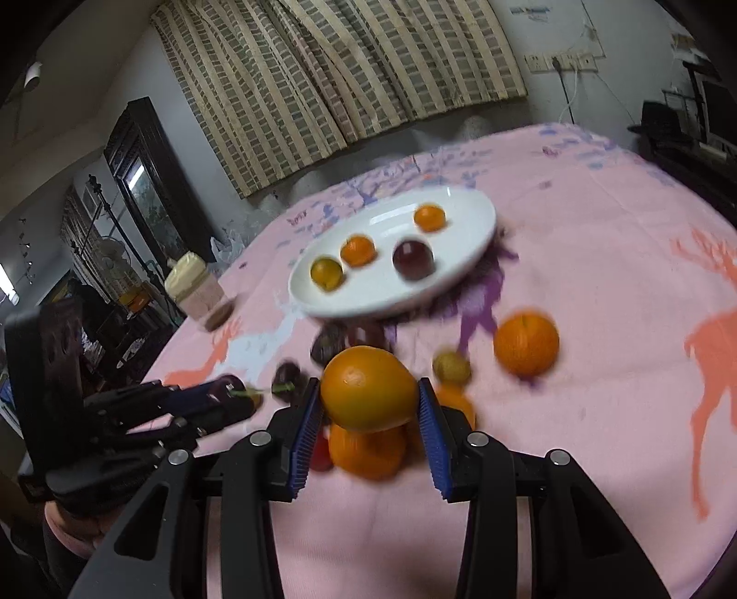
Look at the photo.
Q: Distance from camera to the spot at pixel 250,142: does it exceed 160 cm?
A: no
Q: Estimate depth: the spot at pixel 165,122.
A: roughly 107.3 cm
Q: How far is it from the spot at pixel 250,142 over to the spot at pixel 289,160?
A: roughly 22.0 cm
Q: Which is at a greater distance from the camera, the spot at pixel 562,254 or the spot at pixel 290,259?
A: the spot at pixel 290,259
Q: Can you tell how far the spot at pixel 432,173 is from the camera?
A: roughly 53.3 cm
